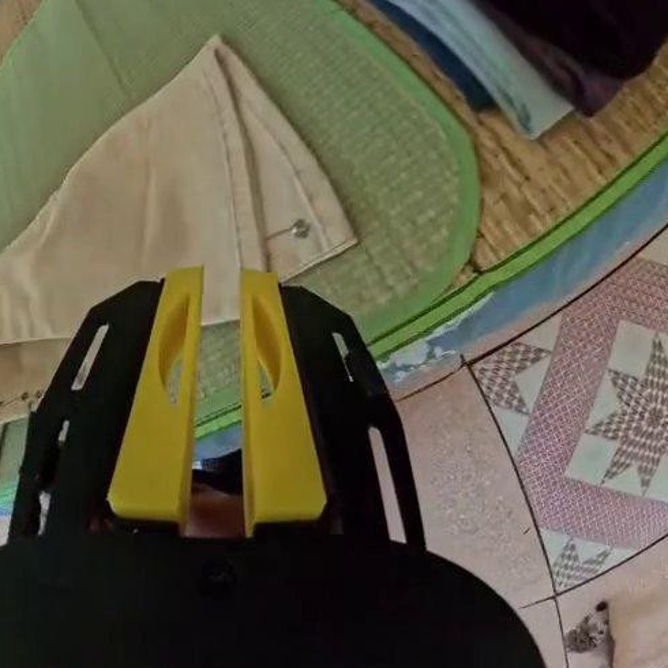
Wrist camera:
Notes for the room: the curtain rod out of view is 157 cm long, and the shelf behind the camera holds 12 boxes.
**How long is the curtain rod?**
157 cm

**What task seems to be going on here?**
The gripper seems to be handling or folding clothes laid out on a mat.

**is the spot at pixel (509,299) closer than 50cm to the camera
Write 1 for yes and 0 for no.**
1

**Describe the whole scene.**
A black gripper with yellow fingers reaches over a woven mat with green edging, where a beige piece of clothing is lying. More folded fabric in blue and dark shades sits near the top right. Beside the mat is a tiled floor, with a star-patterned section on the right.

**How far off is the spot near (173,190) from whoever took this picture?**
About 27.5cm

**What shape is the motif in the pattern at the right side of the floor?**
A pointed star

